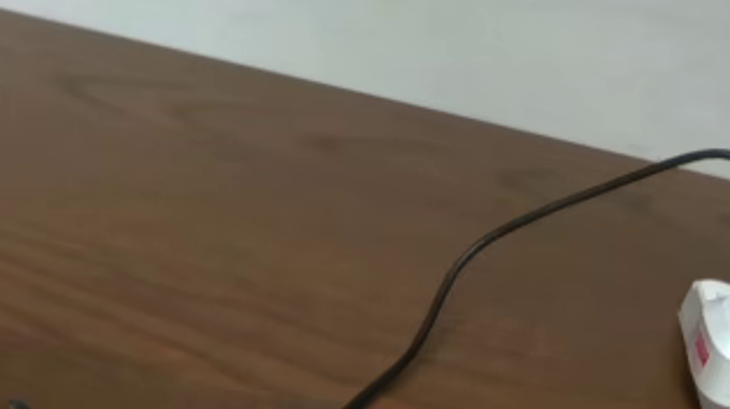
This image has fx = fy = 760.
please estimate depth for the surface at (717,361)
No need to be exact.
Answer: roughly 32 cm
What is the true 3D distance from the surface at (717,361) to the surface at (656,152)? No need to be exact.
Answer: roughly 31 cm
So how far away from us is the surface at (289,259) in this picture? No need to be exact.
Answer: roughly 41 cm
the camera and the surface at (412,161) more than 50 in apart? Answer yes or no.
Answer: no
